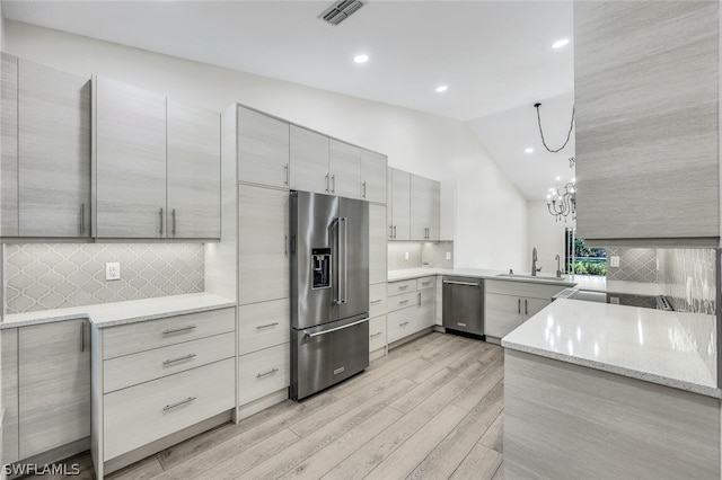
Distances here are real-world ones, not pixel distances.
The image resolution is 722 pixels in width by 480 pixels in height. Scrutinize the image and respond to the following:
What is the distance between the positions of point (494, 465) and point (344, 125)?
3.55m

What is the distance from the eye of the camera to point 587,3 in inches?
49.4

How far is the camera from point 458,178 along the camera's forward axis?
18.5ft

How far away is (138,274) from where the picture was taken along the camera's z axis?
2.43m

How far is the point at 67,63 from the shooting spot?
2.19 metres

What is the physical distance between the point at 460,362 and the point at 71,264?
11.7 ft

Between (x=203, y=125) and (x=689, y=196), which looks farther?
(x=203, y=125)

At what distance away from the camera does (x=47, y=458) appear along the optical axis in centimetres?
190

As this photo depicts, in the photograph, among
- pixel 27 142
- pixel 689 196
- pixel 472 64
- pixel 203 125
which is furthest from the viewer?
pixel 472 64

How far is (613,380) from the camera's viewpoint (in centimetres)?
120

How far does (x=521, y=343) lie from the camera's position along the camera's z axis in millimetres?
1426

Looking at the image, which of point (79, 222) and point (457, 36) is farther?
point (457, 36)

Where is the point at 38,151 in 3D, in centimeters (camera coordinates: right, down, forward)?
(-191, -52, 186)

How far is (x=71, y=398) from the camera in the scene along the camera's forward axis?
196cm

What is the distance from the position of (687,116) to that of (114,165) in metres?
2.89

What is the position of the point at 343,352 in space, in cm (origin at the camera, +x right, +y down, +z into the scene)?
(-17, 106, 298)

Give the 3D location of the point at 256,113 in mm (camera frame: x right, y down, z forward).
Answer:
(-826, -1005, 2494)

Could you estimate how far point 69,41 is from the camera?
86.6 inches

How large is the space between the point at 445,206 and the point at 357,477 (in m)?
3.94

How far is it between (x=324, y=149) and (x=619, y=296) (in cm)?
279

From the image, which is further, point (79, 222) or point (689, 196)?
point (79, 222)

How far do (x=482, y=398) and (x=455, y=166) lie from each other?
3986mm

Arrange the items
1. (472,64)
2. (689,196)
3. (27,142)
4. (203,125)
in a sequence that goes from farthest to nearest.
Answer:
(472,64), (203,125), (27,142), (689,196)
